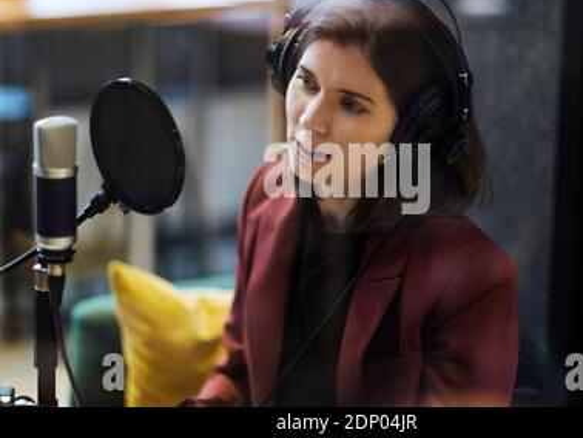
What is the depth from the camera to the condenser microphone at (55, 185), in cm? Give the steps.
Edges: (55, 116), (55, 256)
Physical span across the view ≈ 17.2 cm
Span in the image = 256 − 116 = 140 px
Focal length ≈ 1750 px
Distance from the camera = focal length × physical span ÷ span in the image = 1750 × 17.2 ÷ 140 = 215.0 cm
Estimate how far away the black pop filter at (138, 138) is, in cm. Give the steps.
Edges: (115, 79), (160, 212)
Physical span across the view ≈ 17.9 cm
Span in the image = √((160 − 115)² + (212 − 79)²) = 140 px
Distance from the camera = focal length × physical span ÷ span in the image = 1750 × 17.9 ÷ 140 = 223.7 cm
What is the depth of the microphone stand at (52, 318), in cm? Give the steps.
Edges: (53, 251), (55, 407)
Physical span across the view ≈ 19.8 cm
Span in the image = √((55 − 53)² + (407 − 251)²) = 156 px
Distance from the camera = focal length × physical span ÷ span in the image = 1750 × 19.8 ÷ 156 = 222.1 cm
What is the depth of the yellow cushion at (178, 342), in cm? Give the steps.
Edges: (132, 264), (132, 407)
Physical span across the view ≈ 20.3 cm
Span in the image = 407 − 264 = 143 px
Distance from the camera = focal length × physical span ÷ span in the image = 1750 × 20.3 ÷ 143 = 248.4 cm
